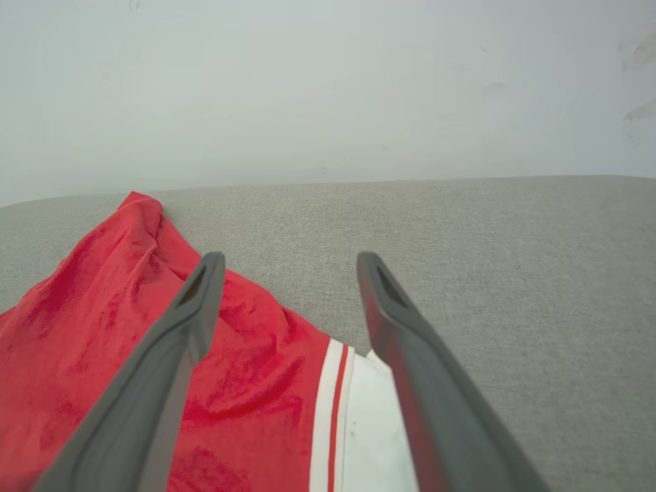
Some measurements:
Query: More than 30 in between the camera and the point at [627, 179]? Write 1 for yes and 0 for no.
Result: 0
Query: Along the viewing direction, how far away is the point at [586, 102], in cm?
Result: about 51 cm
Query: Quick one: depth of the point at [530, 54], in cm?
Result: about 48 cm
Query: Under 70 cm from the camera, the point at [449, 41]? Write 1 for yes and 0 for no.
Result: 1
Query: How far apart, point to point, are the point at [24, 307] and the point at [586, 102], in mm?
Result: about 736 mm
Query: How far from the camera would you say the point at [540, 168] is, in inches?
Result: about 23 in
